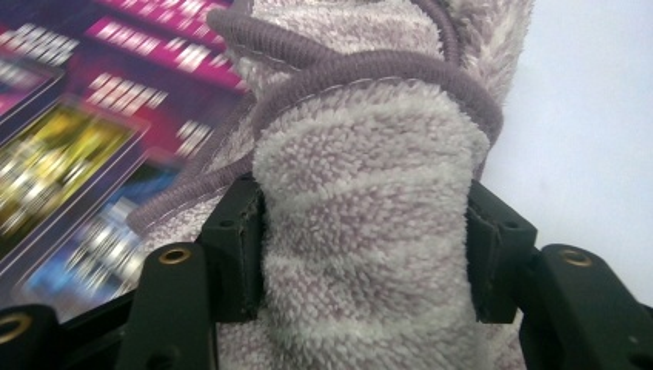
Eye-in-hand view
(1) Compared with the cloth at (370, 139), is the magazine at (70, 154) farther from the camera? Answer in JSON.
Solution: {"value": true}
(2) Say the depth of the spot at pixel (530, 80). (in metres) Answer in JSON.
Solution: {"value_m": 0.153}
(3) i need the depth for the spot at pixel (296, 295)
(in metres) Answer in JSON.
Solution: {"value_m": 0.070}
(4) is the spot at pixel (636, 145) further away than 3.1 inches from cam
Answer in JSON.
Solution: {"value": true}
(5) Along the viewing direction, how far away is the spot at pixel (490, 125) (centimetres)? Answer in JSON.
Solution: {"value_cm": 8.4}
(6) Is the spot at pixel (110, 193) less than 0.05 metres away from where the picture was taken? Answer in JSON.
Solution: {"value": false}
